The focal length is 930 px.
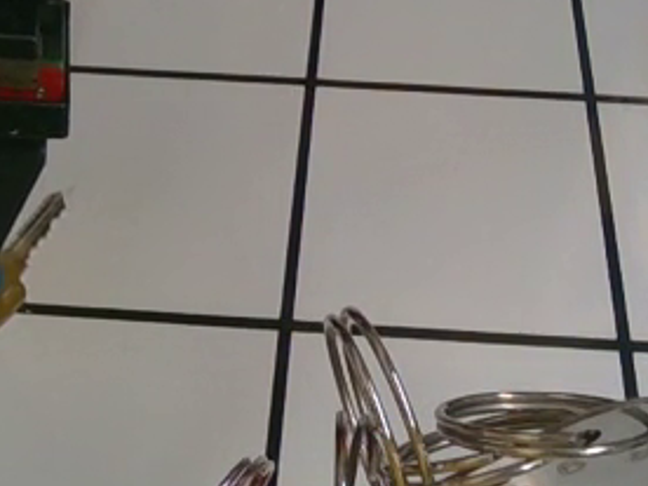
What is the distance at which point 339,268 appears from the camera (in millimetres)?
289

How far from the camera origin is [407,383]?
0.875 feet

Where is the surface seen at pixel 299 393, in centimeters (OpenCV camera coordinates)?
(-0.7, 4.3, 26.5)

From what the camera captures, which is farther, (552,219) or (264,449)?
(552,219)

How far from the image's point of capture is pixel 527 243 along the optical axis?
296 millimetres

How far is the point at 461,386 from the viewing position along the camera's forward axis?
26.7 cm

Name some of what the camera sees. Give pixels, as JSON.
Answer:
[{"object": "keyring", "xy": [369, 390]}, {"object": "key", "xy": [22, 243]}]

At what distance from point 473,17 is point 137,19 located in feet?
0.422

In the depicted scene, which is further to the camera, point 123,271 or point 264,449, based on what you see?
point 123,271

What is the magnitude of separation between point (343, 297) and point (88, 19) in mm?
156

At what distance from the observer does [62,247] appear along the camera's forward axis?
29.2cm

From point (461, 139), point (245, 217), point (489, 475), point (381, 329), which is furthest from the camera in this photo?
point (461, 139)

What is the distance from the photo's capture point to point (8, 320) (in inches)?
10.88

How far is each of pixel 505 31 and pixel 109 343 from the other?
188mm

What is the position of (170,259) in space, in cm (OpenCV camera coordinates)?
(-4.8, 0.5, 29.0)

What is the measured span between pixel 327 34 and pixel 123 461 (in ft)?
0.580

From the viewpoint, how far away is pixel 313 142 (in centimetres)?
31.8

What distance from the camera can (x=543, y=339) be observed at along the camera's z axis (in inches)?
10.84
